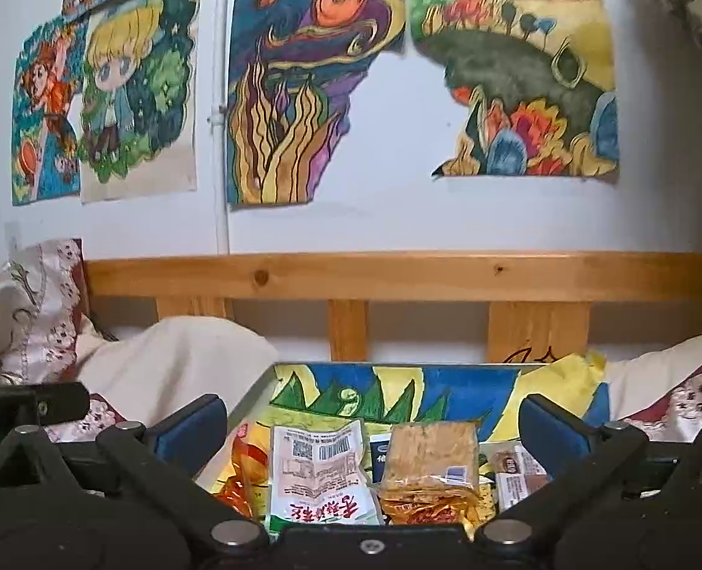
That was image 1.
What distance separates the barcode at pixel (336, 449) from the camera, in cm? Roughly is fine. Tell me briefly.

42 cm, roughly.

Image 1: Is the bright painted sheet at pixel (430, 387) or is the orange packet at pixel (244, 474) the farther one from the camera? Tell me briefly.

Farther: the bright painted sheet

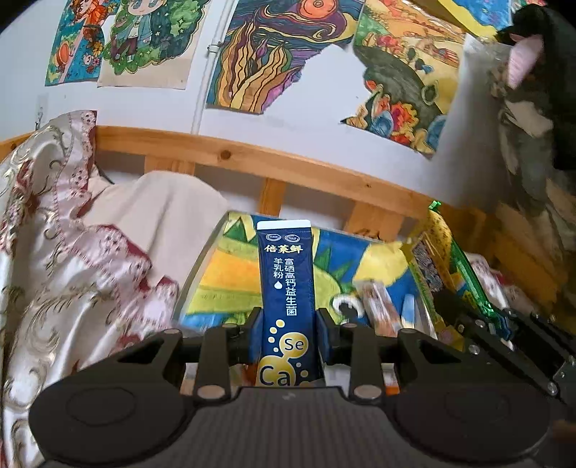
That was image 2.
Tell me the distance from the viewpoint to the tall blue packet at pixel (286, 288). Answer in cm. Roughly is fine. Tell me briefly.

Somewhere near 14 cm.

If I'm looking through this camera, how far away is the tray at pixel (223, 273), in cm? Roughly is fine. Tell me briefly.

The depth is 41 cm.

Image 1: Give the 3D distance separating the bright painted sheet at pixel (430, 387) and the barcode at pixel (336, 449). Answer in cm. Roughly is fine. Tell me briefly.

About 12 cm, straight-line.

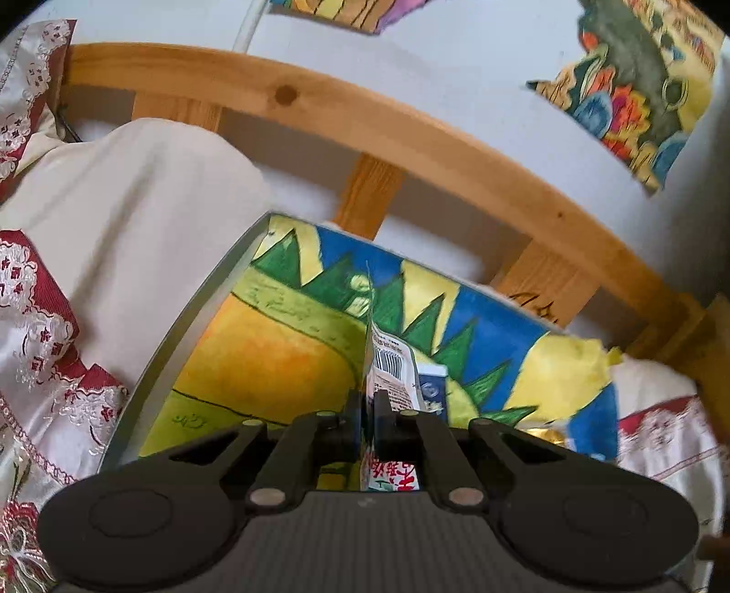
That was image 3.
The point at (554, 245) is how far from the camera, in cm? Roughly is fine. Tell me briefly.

The point at (554, 245) sits about 31 cm away.

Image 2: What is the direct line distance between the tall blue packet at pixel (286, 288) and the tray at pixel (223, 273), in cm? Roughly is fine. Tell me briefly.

~29 cm

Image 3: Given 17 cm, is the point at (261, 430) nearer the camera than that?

yes

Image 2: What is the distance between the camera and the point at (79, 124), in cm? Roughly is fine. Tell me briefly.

The camera is 36 cm from the point at (79, 124).

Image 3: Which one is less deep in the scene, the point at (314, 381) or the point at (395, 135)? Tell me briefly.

The point at (314, 381) is nearer.

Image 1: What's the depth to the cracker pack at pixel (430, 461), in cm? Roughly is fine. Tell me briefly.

35 cm or so.

